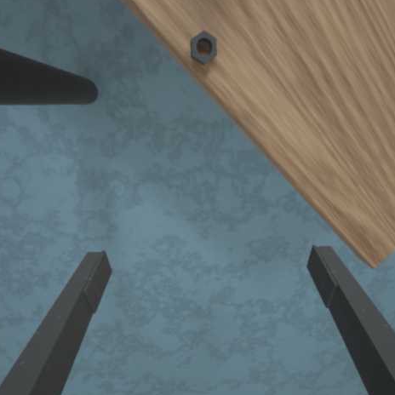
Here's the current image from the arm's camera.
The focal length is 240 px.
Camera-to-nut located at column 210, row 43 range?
0.183 meters
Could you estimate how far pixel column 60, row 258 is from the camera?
1.086 meters
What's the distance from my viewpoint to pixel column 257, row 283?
1.303 meters
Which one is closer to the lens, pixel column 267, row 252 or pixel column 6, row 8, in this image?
Pixel column 6, row 8
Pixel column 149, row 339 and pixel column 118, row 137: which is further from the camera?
Pixel column 149, row 339
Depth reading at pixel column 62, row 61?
0.819 meters
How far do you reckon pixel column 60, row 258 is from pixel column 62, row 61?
0.795 meters
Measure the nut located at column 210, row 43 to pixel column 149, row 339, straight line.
1.489 meters
